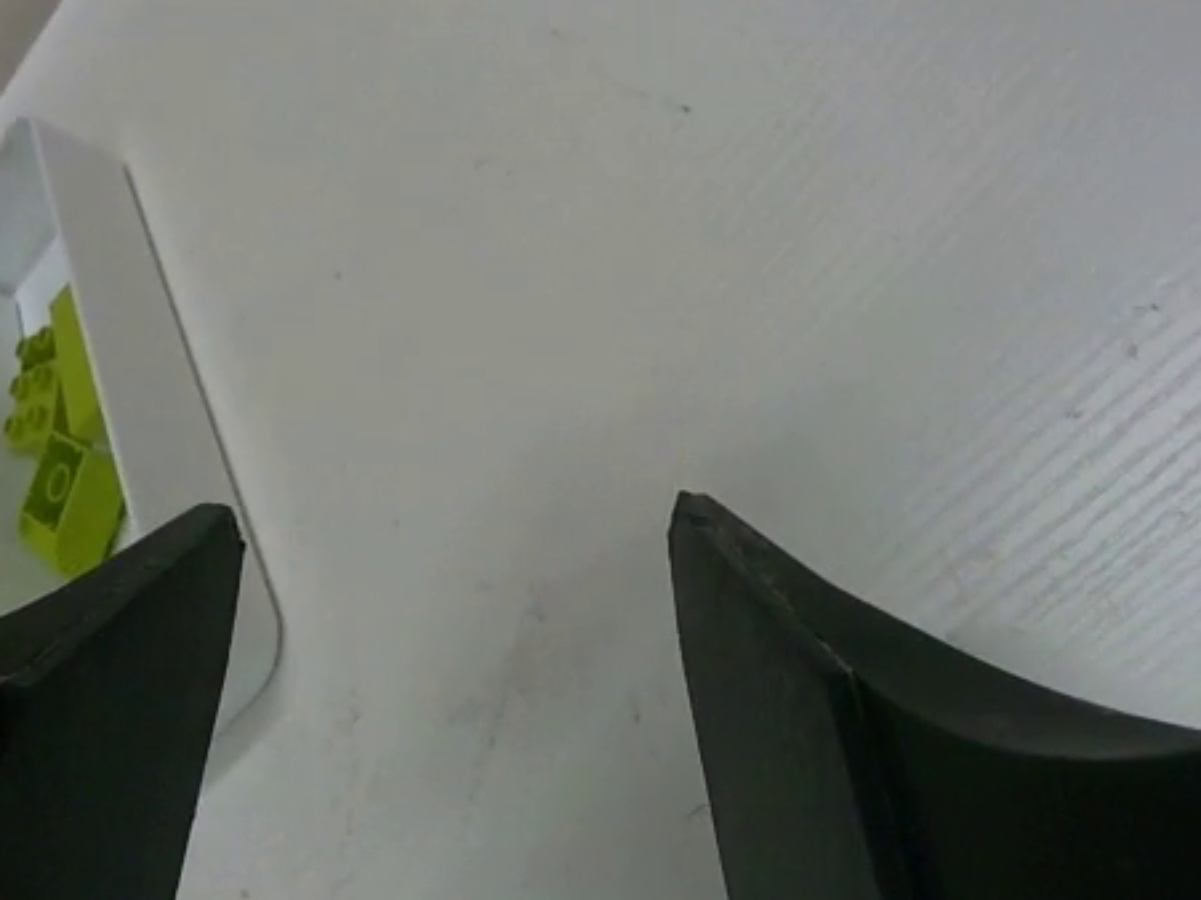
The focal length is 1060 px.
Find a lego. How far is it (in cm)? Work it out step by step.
Location: (73, 509)
Opposite edges: (51, 564), (97, 447)
Span in the image = sqrt((97 - 51)^2 + (564 - 447)^2) = 126 px
Real span: about 4.2 cm
Depth = focal length * real span / span in the image = 1060 * 4.2 / 126 = 35.3 cm
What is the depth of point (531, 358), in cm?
27.3
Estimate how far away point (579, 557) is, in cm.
24.6
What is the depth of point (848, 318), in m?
0.221
